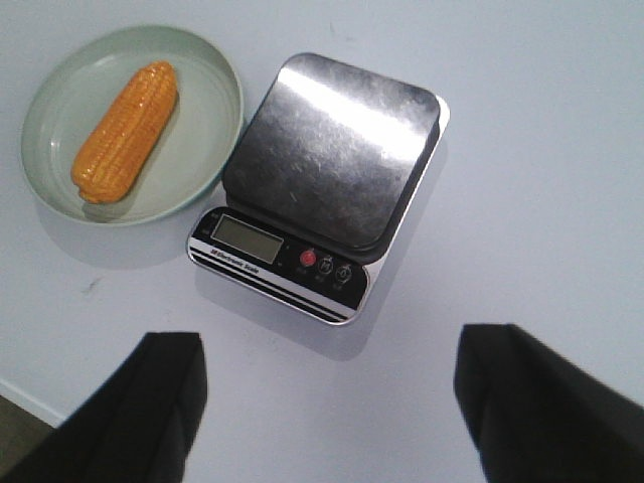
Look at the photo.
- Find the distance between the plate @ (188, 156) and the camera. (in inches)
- Its depth is about 17.0 in.
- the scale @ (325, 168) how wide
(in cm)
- Close to 14.2 cm.
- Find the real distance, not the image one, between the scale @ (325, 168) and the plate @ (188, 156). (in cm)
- Roughly 13.1 cm in a straight line.
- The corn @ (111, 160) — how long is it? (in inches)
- That's around 5.3 in.
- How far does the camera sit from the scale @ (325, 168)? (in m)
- 0.379 m or so.
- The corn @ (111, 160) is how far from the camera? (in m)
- 0.395 m from the camera.
